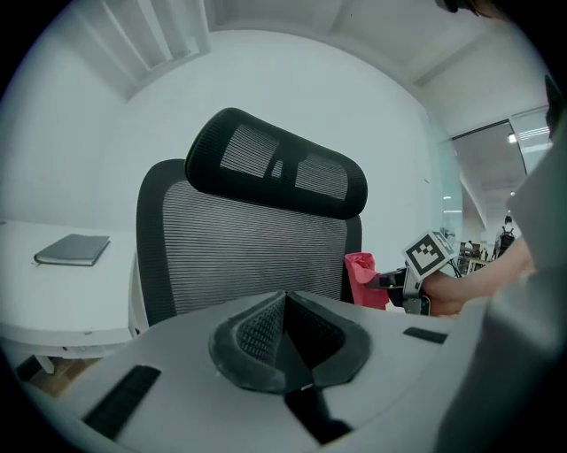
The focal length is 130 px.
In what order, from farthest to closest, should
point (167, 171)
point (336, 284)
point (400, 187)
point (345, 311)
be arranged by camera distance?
point (400, 187), point (336, 284), point (167, 171), point (345, 311)

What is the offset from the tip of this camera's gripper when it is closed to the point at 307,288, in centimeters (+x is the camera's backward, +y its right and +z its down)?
(-18.0, 4.6, 9.3)

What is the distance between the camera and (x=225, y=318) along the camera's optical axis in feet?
0.201

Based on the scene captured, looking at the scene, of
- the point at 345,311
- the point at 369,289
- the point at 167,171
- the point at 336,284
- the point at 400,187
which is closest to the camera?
the point at 345,311

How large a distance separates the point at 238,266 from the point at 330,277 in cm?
23.0

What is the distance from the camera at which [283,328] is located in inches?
3.76

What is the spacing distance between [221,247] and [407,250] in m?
0.331

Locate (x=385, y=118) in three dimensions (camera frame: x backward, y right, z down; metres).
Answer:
(-0.666, 0.730, -0.780)

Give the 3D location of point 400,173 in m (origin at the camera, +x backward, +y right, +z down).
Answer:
(-0.677, 0.759, -0.341)

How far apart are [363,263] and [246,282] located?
26.2cm

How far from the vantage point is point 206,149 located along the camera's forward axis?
15.0 centimetres

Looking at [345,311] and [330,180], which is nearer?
[345,311]

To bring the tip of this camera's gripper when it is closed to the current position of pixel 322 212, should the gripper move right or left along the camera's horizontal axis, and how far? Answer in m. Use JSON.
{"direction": "right", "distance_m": 0.077}

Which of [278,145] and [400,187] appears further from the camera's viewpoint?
[400,187]

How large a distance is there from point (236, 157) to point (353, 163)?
265 mm

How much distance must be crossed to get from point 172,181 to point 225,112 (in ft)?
0.473

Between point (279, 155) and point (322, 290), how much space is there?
12.68 inches

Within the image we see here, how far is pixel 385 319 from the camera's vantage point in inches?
2.09

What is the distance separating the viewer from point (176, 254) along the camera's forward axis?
17.8 centimetres

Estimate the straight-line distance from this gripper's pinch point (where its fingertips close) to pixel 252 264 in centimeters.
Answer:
14.5

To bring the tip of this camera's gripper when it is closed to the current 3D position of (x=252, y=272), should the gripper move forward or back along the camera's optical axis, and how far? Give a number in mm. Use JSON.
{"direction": "forward", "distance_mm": 125}

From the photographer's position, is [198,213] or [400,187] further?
[400,187]

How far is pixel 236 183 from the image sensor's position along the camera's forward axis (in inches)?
8.03

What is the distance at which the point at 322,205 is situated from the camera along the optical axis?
0.921ft

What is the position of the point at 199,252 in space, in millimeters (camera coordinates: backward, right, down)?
(-195, -138, 44)

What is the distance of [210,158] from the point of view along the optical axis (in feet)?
0.525

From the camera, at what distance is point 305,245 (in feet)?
0.964
